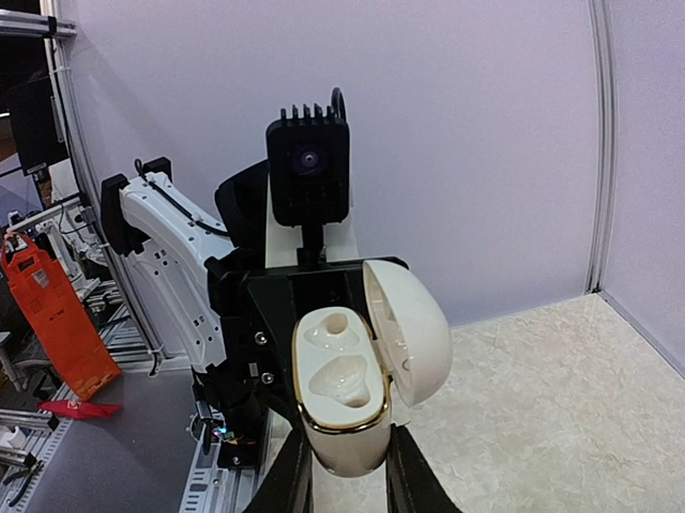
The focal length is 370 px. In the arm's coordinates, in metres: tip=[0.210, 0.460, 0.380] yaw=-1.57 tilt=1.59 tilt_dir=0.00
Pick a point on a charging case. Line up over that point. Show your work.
Charging case: pixel (346, 368)
Going straight down, the gripper lands at: (348, 442)
Gap right in the picture ≈ 0.004 m
Gap up in the picture ≈ 0.005 m
Picture right, in the arm's axes = (cos(yaw), sin(yaw)) = (cos(-1.57), sin(-1.57)) = (0.001, -1.000)
Picture up, in the arm's axes = (-sin(yaw), cos(yaw)) = (1.000, 0.001)
Move = gap right × picture right + gap up × picture up = 0.004 × (0.001, -1.000) + 0.005 × (1.000, 0.001) = (0.005, -0.004) m
Goal = tip + move = (0.210, 0.460) + (0.005, -0.004) = (0.215, 0.456) m
Distance to move = √(0.005² + (-0.004)²) = 0.006 m
Lined up to begin with (within 0.02 m)? 0.006 < 0.02, so yes
